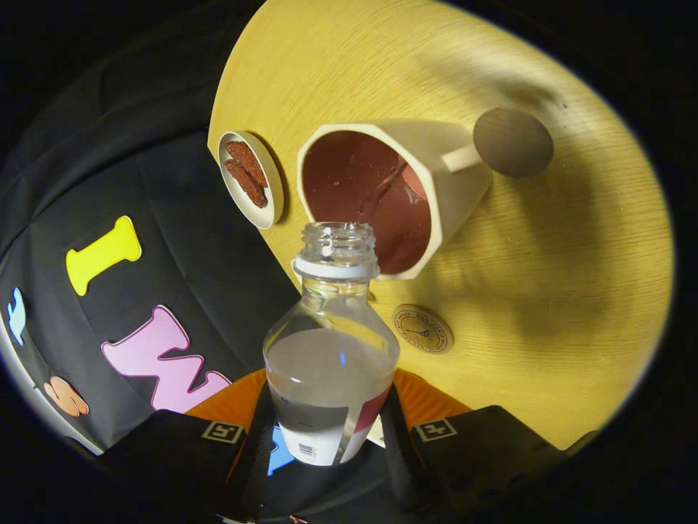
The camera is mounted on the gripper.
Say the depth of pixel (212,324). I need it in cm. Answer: 55.1 centimeters.
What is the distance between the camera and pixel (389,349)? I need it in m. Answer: 0.090 meters.
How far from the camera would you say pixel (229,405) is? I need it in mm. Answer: 77 millimeters.
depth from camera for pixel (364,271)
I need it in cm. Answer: 8.6 centimeters.
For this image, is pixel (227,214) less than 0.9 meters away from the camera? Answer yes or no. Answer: Yes.
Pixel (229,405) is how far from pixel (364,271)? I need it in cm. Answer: 9.0 centimeters.
